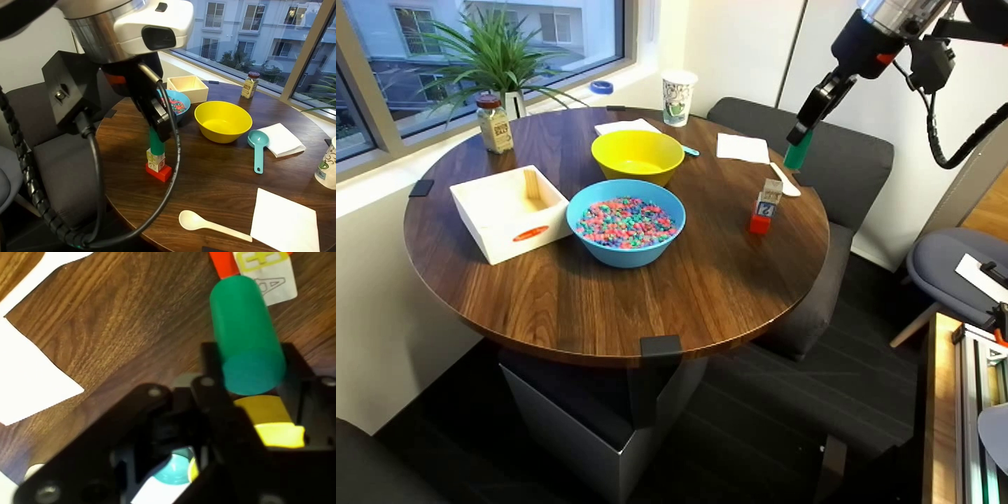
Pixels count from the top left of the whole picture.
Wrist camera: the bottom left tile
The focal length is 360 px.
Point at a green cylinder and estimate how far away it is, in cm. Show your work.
Pixel: (246, 329)
Endpoints: (215, 341), (274, 329)
Apparent size = √((274 − 215)² + (341 − 329)²) = 60 px
True size ≈ 2.7 cm
Distance from the camera = focal length × true size / apparent size = 360 × 2.7 / 60 = 16.2 cm
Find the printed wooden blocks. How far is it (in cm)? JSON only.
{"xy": [266, 266], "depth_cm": 21.9}
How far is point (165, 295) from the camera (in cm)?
33.6
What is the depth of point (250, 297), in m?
0.180
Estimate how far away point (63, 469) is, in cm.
8.6
